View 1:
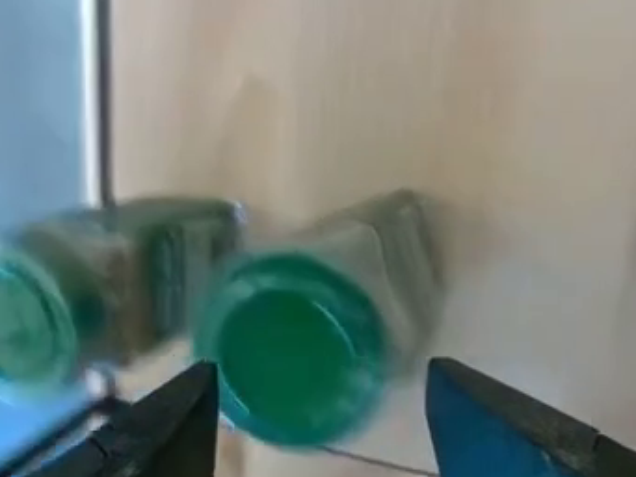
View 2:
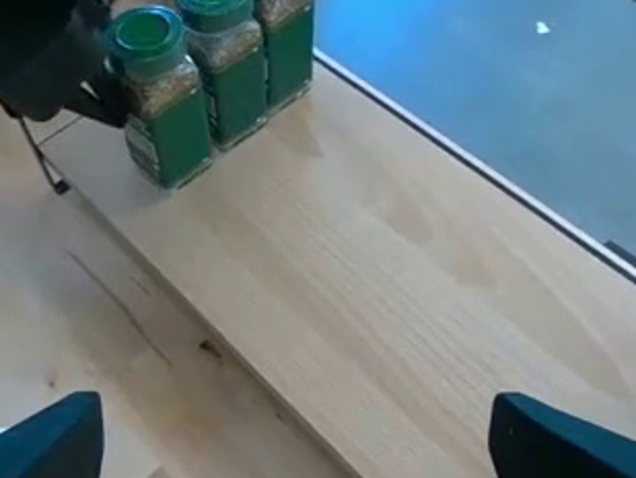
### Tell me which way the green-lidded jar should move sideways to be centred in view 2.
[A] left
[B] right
B

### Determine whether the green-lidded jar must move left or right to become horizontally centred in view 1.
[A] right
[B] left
A

